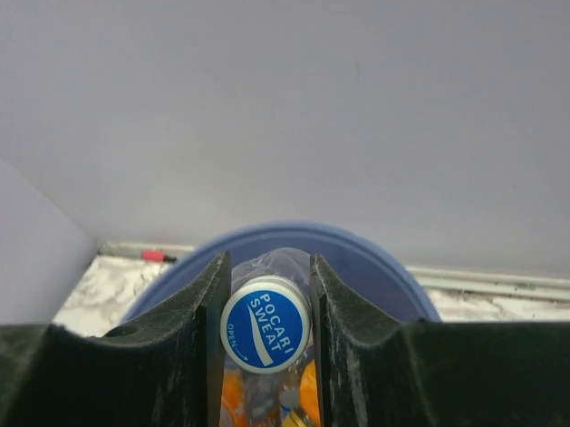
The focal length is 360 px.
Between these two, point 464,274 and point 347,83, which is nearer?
point 347,83

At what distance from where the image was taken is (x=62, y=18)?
1.262ft

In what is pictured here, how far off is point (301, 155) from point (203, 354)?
37.3cm

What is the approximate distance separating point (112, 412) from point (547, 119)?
1.294 feet

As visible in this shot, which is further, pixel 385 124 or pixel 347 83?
pixel 385 124

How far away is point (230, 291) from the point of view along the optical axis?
127 millimetres

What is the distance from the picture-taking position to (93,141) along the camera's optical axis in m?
0.539

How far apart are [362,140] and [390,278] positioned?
182 millimetres

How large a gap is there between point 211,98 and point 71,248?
0.561m

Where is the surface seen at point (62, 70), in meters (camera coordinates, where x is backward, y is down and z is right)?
(-0.443, -0.179, -0.279)

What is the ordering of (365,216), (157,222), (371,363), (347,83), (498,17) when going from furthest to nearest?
(157,222), (365,216), (347,83), (498,17), (371,363)

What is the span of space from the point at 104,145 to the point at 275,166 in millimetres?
274

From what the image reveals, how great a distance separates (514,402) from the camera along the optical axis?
30mm

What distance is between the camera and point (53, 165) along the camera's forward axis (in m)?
0.623

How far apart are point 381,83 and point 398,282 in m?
0.192

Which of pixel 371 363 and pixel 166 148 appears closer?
pixel 371 363

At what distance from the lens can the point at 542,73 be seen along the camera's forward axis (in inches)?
11.49

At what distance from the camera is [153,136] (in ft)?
1.618

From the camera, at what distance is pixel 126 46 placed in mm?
389

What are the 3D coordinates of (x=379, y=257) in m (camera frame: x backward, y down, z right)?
(-0.278, 0.035, 0.074)

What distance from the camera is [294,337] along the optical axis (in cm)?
11.3

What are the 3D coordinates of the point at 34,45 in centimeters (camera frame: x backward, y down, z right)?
(-42.4, -20.1, -29.9)

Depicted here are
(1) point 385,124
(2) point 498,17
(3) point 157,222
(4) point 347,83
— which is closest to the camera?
(2) point 498,17
